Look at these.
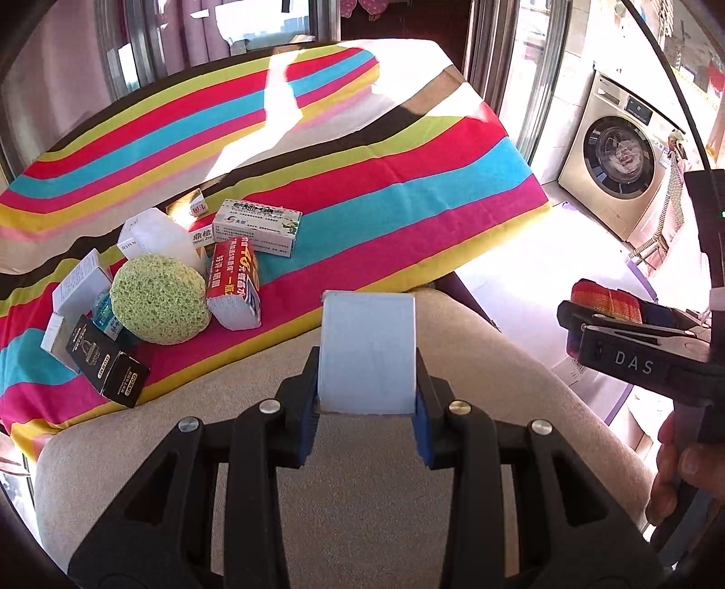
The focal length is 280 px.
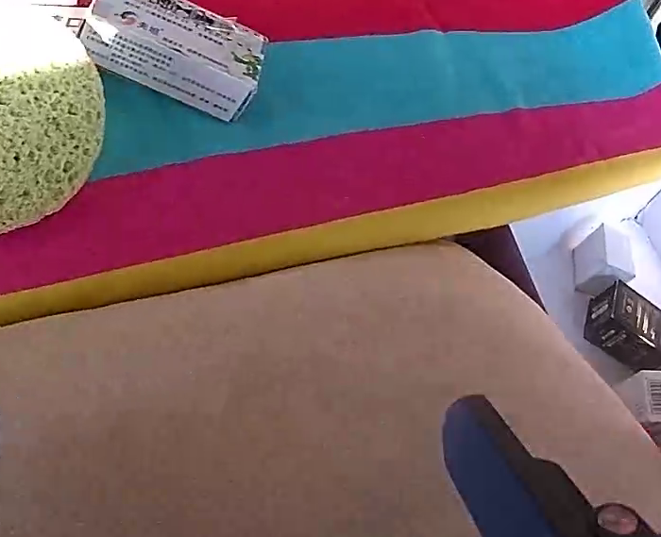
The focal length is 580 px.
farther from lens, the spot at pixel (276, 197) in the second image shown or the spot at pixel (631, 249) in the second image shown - The spot at pixel (631, 249) in the second image shown.
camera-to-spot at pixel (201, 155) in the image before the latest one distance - 0.362 metres.
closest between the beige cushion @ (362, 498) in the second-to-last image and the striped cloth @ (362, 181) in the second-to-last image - The beige cushion.
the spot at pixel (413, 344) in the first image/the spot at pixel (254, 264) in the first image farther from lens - The spot at pixel (254, 264) in the first image.
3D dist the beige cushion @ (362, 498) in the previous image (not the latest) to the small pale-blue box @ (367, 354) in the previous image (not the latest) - 0.086 metres.
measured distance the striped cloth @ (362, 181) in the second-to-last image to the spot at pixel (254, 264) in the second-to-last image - 0.166 metres.
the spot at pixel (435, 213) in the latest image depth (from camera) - 0.245 metres.
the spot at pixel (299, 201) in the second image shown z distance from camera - 0.224 metres.
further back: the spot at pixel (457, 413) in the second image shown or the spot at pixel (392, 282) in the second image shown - The spot at pixel (392, 282) in the second image shown.
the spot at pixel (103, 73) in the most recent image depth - 0.225 metres.
